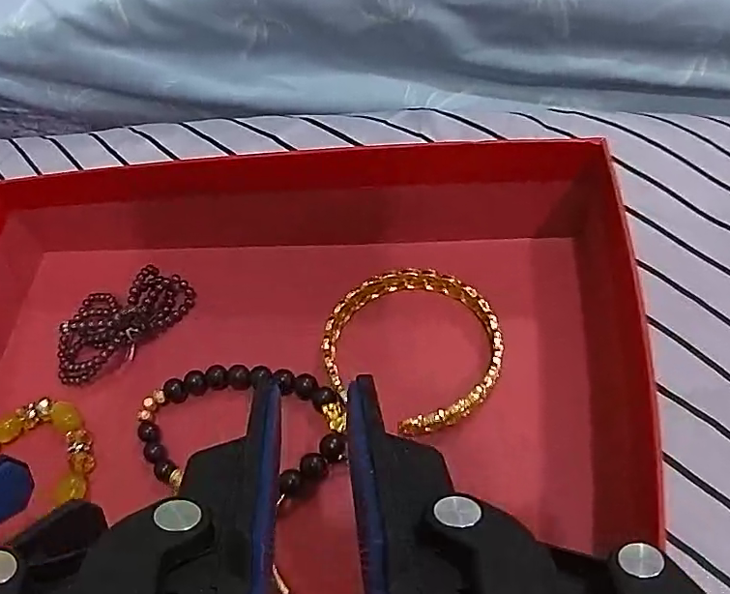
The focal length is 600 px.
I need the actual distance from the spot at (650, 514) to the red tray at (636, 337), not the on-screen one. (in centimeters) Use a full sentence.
The 3D distance between the spot at (650, 514) and the red tray at (636, 337) comes to 4.4 centimetres.

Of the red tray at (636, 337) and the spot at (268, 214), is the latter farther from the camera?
Yes

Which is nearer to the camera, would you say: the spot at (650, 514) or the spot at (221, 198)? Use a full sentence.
Between the spot at (650, 514) and the spot at (221, 198), the one closer to the camera is the spot at (650, 514).

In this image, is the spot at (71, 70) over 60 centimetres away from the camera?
No

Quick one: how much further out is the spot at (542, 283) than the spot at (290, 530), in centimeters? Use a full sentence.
Depth-wise, the spot at (542, 283) exceeds the spot at (290, 530) by 2.9 centimetres.

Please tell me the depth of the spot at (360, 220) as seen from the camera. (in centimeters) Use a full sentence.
Along the camera's viewing axis, the spot at (360, 220) is 20.7 centimetres out.

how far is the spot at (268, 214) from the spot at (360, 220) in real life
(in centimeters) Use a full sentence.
The distance of the spot at (360, 220) from the spot at (268, 214) is about 3.3 centimetres.

